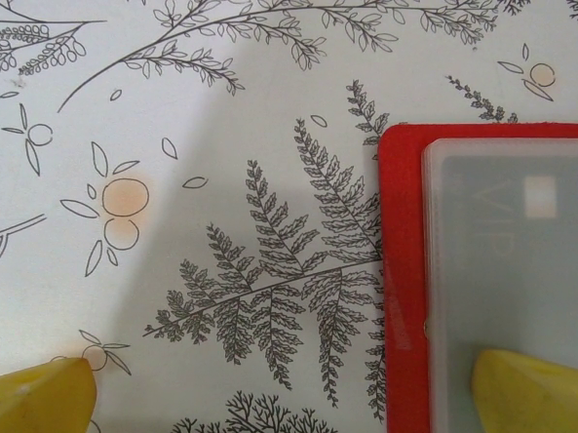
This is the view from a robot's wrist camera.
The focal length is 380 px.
In the robot's wrist image, does the tool tip move up or down to aim at the credit card near 506,224?
Answer: up
Required end-effector translation to the frosted pocket near 435,244? Report lengths in inches. Number only. Positive means left and down and forward.
Answer: [-1.6, -1.0, +0.9]
Which way is the credit card near 506,224 from the fingertips, left or right, and how far? Report lengths in inches. Number only. Count left as positive.
Answer: -2.4
Is the card holder near 404,293 on the gripper's right or left side?
Answer: right
fingertips to the card holder near 404,293, forward component along the gripper's axis only? Report lengths in inches. Number only.
Answer: 0.6
My camera shows the card holder near 404,293; should I move up or down in this frame to point straight at it?
Answer: up
